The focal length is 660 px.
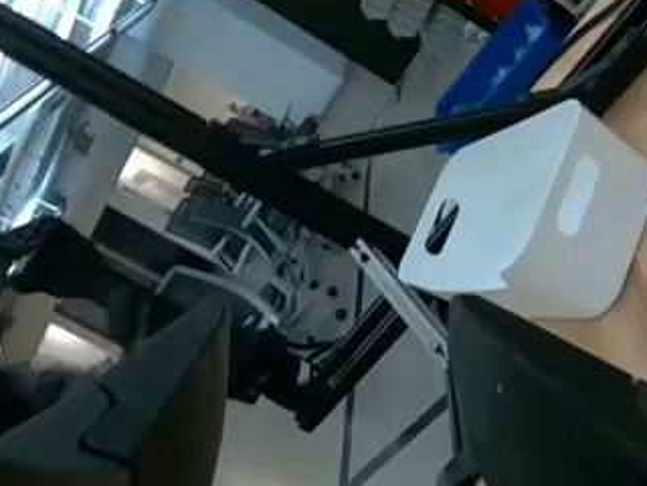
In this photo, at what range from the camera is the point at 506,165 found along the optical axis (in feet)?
1.86

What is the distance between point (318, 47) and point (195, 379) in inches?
197.34

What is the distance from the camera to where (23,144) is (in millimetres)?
4872

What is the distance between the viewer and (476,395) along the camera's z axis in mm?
96

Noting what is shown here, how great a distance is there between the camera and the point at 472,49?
9.308 feet

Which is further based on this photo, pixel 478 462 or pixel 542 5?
pixel 542 5

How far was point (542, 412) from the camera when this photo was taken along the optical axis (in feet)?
0.26

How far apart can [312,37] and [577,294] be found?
15.321 ft

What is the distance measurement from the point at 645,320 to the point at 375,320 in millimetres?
383

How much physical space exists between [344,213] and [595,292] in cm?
27.4

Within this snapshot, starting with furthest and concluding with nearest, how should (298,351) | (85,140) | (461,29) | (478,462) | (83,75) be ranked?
(85,140), (461,29), (298,351), (83,75), (478,462)

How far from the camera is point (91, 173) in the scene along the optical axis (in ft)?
16.19

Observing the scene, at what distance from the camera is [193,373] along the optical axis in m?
0.08

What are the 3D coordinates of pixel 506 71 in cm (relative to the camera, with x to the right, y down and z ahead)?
(63.6, -60.0, 232.0)

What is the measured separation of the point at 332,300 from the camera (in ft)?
12.37

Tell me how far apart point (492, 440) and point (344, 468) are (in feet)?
9.40

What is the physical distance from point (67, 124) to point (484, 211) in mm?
4804

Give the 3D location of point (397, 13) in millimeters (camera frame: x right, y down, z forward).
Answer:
(296, -936, 2655)

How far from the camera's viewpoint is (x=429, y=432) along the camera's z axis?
2344mm

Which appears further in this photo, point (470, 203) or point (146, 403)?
point (470, 203)

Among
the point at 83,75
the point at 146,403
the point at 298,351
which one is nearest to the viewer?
the point at 146,403

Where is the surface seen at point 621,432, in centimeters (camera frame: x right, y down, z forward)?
(2.8, 1.8, 6.6)

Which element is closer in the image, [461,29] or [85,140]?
[461,29]
